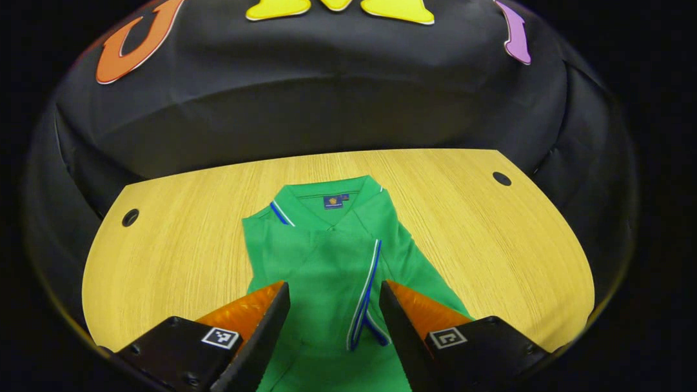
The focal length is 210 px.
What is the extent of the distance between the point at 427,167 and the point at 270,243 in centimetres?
32.3

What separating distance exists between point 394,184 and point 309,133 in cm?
19.3

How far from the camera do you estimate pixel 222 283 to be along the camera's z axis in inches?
7.78

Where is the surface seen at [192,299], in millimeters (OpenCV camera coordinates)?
(-195, 145, 171)

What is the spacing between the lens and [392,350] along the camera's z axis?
0.146 meters

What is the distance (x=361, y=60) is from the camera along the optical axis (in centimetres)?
27.9

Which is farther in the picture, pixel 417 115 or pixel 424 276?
pixel 417 115

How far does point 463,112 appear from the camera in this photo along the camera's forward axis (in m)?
0.382

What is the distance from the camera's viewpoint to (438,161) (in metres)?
0.407

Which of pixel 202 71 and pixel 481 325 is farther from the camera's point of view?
pixel 202 71

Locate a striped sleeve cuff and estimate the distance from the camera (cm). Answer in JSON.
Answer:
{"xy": [367, 291], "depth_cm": 19.7}

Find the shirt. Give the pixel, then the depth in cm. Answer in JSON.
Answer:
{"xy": [328, 258], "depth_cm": 23.1}

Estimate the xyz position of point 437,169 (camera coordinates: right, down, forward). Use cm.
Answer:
(17.8, -6.0, 38.3)

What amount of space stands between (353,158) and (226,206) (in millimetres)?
256

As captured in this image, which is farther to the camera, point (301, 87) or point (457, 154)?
point (457, 154)

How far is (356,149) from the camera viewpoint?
426 millimetres

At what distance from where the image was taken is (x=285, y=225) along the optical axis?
0.880 feet

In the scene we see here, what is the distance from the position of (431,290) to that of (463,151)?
395mm

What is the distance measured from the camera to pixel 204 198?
305 millimetres
